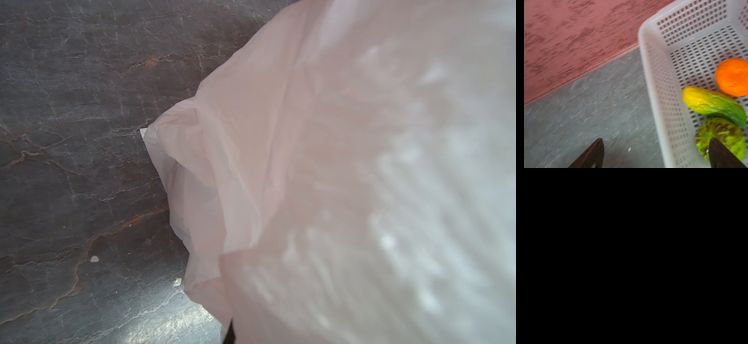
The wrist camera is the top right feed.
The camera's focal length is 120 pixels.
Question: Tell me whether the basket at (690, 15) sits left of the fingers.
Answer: No

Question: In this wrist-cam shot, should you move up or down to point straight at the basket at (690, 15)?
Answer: Up

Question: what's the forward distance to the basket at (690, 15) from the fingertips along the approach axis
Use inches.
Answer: 10.7 in

